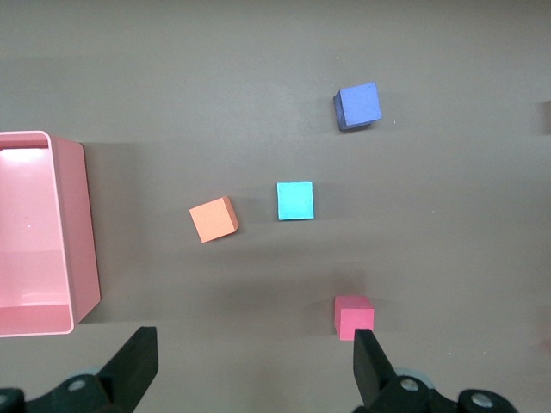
Question: To open up the sideways distance to the block near 215,219, should the arm shift right or left as seen by the wrist camera?
Answer: right

Question: Suppose the gripper grabbed at its current spot and missed the block near 215,219; from the camera's view, was the miss to the right or left of the block near 215,219?
Answer: right

